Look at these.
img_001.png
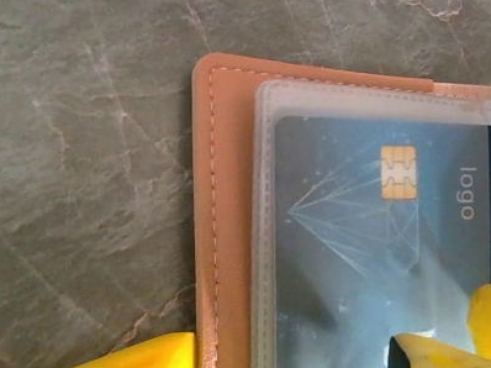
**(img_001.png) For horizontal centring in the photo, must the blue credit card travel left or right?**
left

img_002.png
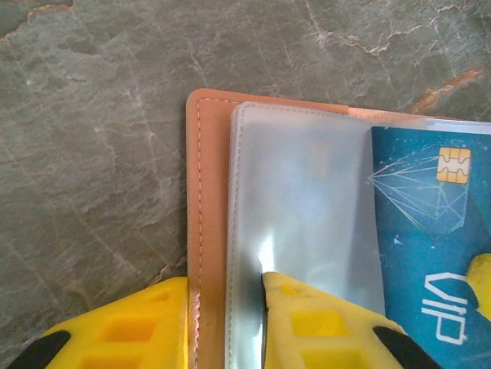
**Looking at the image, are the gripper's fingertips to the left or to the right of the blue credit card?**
left

